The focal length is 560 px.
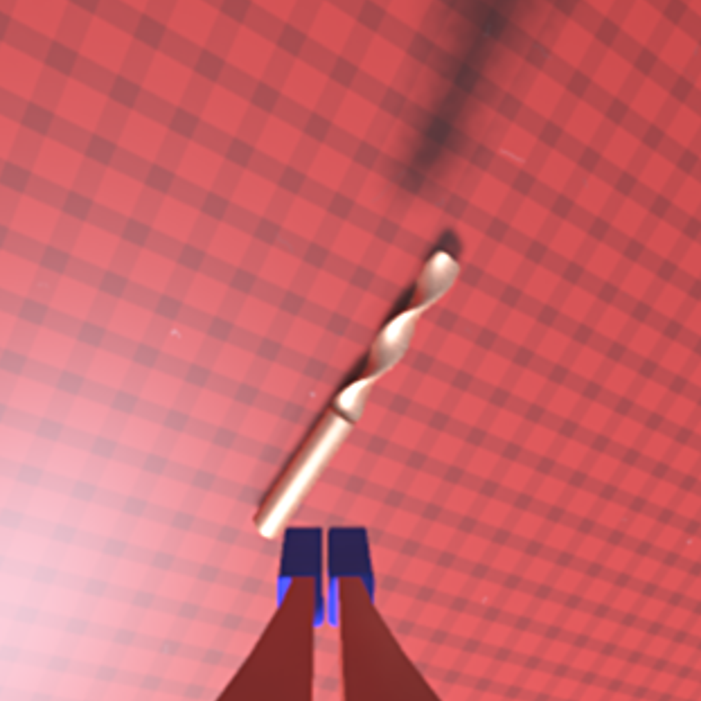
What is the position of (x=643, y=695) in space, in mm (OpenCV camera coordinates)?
(128, 151, 259)

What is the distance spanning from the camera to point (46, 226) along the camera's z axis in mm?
139

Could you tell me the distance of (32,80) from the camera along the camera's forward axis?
128 millimetres

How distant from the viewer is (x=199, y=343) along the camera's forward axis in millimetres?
159

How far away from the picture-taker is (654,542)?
0.751ft

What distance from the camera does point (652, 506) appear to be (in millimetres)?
222

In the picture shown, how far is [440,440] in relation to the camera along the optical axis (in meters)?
0.190

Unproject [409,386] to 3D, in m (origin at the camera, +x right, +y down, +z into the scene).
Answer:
(0.018, 0.011, 0.180)

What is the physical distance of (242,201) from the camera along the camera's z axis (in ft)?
0.488

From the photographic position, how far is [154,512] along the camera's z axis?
0.569ft

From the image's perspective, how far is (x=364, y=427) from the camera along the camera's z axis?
181 millimetres
